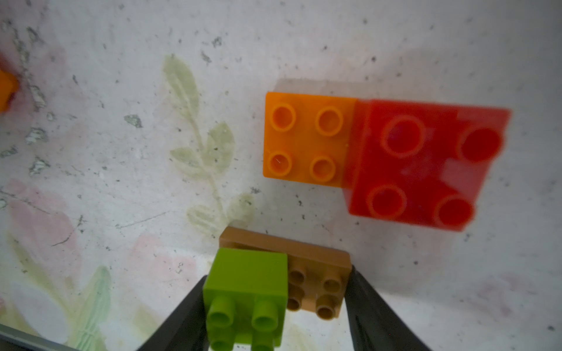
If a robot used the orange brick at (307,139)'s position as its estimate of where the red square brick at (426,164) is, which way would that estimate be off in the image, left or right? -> Left
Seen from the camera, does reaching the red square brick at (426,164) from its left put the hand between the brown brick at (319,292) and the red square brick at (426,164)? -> Yes
